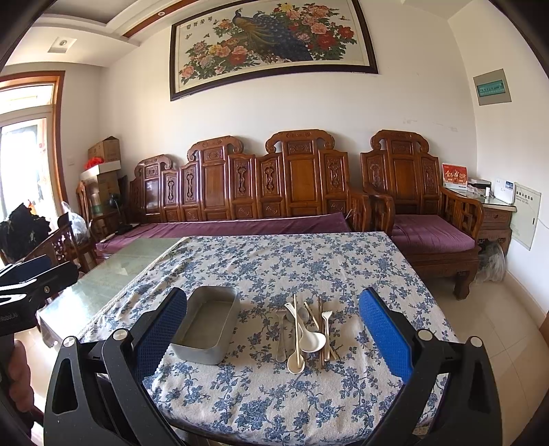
Compute the depth of the armchair located at (422, 212) in camera coordinates. Measure in metres. Digits only.
=> 1.34
how about the blue floral tablecloth located at (285, 268), is it farther than 0.4m from the camera
(yes/no)
=> yes
What depth would a depth sensor at the camera report for pixel (149, 120) (metres)? Digits only.
=> 1.63
The empty grey metal tray located at (208, 324) and pixel (206, 154): which of them is farther from the lens?
=> pixel (206, 154)
Quick one: depth of pixel (366, 150) (metres)? Digits only.
=> 1.43
how far away is pixel (257, 136) from the camera in this shot
Measure in metres. Digits only.
=> 1.55
Distance of pixel (425, 110) from the lens (metres)? Digits only.
=> 1.19
